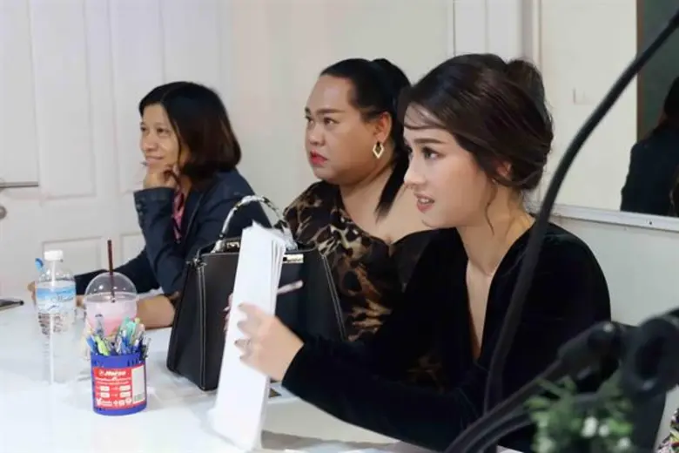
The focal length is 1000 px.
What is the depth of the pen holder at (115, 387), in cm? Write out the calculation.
Opposite edges: (118, 355), (118, 415)
Real size ≈ 9.3 cm
Size in pixels = 415 - 355 = 60 px
Distance = focal length · real size / size in pixels = 1000 · 9.3 / 60 = 155.0 cm
